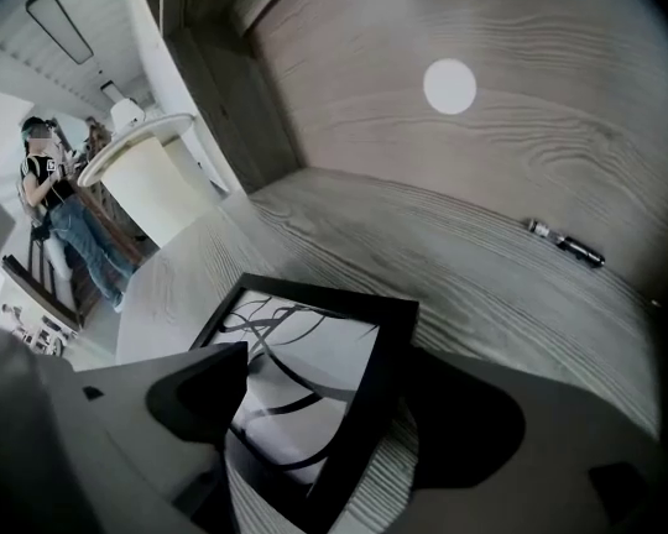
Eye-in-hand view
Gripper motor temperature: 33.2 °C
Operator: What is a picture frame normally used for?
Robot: Displaying a picture or photo
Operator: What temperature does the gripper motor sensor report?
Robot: The gripper motor temperature is 33.2 °C.
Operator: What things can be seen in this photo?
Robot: Gripper, black frame, wooden surface, pale round-topped object, small dark cylindrical item, person
Operator: Guess how far the grey wood desk at x=490, y=282 is from the lens. I need it in centimetres. Number only.
Robot: 11.7
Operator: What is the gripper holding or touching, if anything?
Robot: The gripper appears to be holding a black-framed picture between its fingers.
